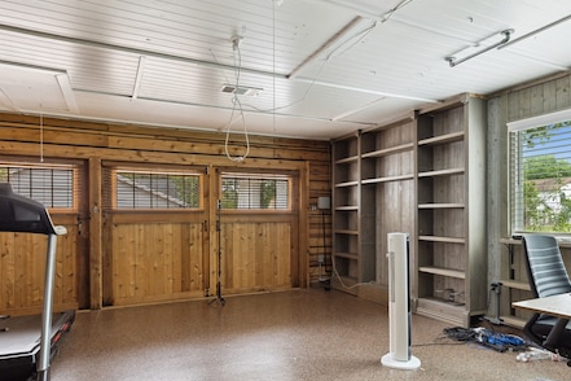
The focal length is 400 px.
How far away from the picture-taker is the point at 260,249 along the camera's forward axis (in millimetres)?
6653

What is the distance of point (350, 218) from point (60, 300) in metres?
4.57

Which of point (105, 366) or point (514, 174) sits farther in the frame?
point (514, 174)

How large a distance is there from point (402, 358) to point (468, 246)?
175 centimetres

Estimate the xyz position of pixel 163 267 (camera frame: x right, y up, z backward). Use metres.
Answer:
(-1.79, -1.15, -6.00)

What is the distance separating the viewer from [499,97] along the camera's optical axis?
14.7 feet

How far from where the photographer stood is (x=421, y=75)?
157 inches

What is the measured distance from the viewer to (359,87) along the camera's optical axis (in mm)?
4363

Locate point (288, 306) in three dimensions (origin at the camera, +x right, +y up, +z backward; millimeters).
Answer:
(44, -1644, -5594)

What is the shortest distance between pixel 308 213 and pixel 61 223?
3690mm

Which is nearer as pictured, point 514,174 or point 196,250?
point 514,174

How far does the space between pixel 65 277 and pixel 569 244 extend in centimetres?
596

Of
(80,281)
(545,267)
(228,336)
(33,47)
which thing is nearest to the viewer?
(545,267)

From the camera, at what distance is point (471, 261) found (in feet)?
14.4

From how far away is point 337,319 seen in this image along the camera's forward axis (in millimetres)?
4831

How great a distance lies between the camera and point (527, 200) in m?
4.23

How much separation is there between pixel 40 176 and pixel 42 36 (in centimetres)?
290

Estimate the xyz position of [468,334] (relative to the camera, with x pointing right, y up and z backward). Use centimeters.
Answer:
(184, -146, -388)

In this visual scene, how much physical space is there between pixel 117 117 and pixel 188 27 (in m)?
3.07

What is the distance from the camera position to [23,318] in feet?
14.2

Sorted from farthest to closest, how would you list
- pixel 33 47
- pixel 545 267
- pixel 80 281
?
pixel 80 281, pixel 33 47, pixel 545 267

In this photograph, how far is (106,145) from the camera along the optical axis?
576cm
